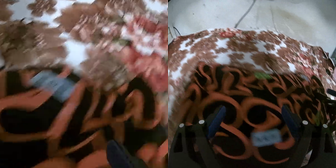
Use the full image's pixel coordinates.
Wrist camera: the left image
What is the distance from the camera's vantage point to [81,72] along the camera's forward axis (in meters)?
0.326

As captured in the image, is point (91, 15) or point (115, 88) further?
point (91, 15)

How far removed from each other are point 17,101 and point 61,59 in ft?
0.586

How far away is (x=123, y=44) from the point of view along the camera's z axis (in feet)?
1.370

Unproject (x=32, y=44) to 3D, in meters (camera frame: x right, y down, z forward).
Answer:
(-0.109, -0.086, 0.355)

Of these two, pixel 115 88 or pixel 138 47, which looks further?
pixel 138 47

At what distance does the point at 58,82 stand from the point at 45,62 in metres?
0.140

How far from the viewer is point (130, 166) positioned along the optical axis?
8.8 cm

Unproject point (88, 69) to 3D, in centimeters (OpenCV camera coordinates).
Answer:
(1.0, -2.8, 33.1)

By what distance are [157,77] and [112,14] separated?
237 millimetres

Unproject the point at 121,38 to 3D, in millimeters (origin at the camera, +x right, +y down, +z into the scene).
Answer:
(101, -115, 431)

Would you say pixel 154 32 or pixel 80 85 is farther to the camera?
pixel 154 32

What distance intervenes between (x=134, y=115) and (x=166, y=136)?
0.056 meters

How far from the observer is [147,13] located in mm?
535

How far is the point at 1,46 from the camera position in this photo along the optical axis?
0.337m

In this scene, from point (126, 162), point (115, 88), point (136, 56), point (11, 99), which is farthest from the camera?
point (136, 56)

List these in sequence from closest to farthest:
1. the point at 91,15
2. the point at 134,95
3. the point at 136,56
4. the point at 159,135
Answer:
the point at 159,135, the point at 134,95, the point at 136,56, the point at 91,15

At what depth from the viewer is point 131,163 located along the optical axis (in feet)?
0.295

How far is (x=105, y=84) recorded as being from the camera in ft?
1.026

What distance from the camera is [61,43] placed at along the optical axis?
0.368m

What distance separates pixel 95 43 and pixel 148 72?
13.9cm

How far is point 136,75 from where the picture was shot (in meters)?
0.352

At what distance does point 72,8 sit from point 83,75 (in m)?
0.257
